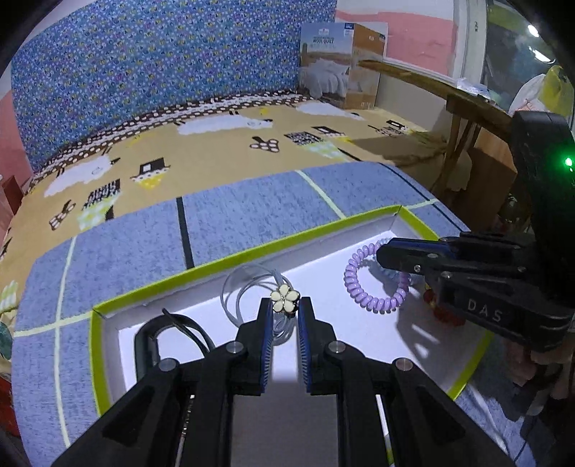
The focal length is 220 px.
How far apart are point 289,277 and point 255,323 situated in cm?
7.5

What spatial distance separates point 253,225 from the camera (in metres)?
0.207

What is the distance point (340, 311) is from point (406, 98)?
1.321 metres

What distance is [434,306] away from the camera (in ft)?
0.478

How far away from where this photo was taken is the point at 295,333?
0.139m

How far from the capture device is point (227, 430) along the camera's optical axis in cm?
4.3

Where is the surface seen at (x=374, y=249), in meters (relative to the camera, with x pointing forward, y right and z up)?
(0.180, 0.078, -0.002)

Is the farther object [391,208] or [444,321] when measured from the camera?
[391,208]

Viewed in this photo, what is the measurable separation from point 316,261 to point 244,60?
1266 mm

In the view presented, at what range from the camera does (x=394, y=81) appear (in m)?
0.886

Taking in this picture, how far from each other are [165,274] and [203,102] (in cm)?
111.6

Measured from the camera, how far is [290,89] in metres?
1.135

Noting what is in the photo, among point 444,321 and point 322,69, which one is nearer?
point 444,321

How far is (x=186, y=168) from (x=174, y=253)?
1.104 feet

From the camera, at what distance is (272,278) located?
0.541ft

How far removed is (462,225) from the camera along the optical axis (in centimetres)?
23.5

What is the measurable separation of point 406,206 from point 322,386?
0.253 m

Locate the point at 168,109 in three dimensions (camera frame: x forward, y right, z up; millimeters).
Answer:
(846, -588, 697)

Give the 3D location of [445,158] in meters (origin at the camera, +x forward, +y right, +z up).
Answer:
(0.580, 0.567, 0.313)

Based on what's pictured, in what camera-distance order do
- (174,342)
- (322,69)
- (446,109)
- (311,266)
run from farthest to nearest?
(322,69) → (446,109) → (311,266) → (174,342)

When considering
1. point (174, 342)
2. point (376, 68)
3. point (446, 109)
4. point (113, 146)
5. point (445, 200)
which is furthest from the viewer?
point (445, 200)

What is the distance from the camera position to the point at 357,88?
90.3cm

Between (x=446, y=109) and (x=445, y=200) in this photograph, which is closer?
(x=446, y=109)
